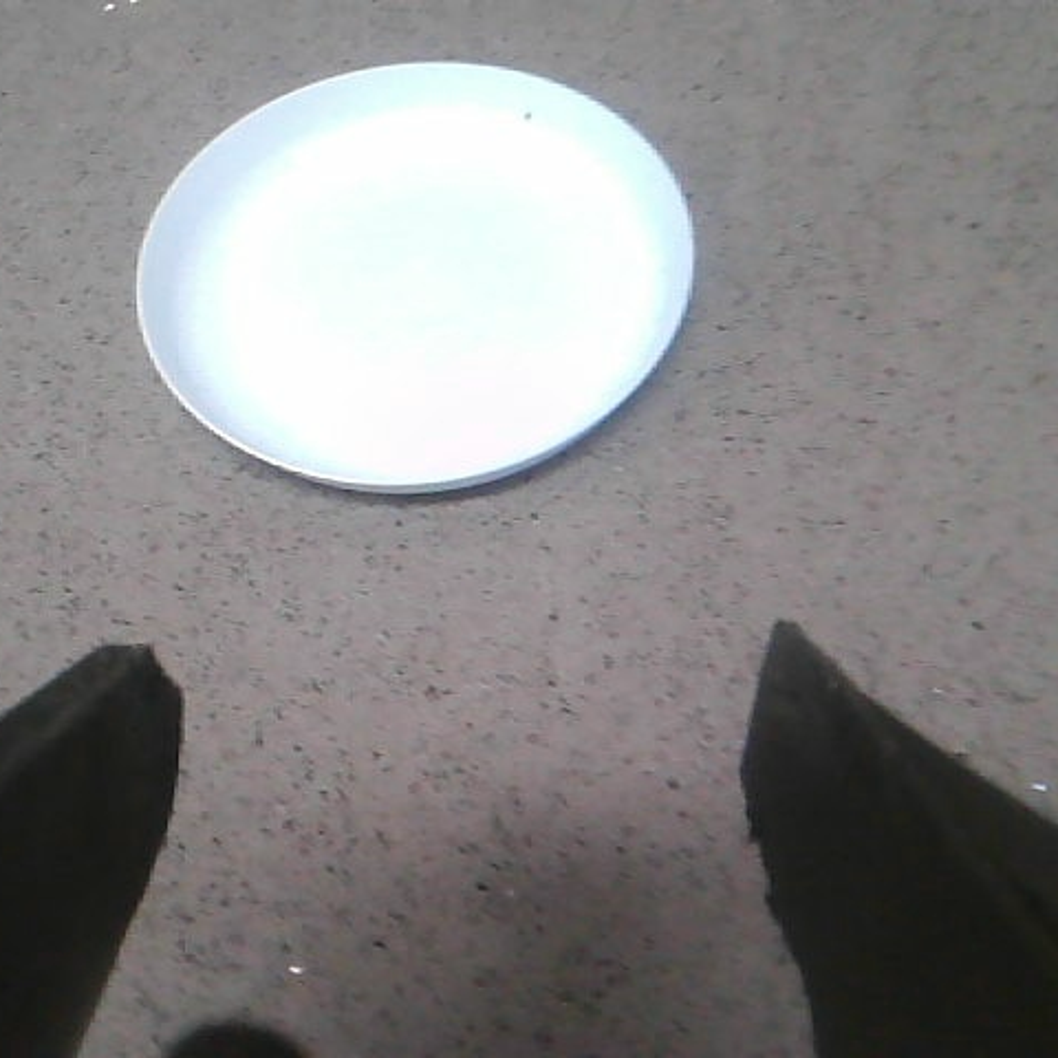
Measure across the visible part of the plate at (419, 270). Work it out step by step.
True size ≈ 18.3 cm
Opposite edges: (137, 277), (693, 277)
Size in pixels = 693 - 137 = 556 px
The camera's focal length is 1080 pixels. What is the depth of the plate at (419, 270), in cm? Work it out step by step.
Depth = focal length × true size / size in pixels = 1080 × 18.3 / 556 = 35.5 cm
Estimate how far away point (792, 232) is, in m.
0.376
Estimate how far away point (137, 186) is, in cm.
41.6
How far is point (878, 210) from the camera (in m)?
0.377
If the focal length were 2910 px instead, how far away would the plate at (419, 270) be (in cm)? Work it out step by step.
Depth = focal length × true size / size in pixels = 2910 × 18.3 / 556 = 95.8 cm
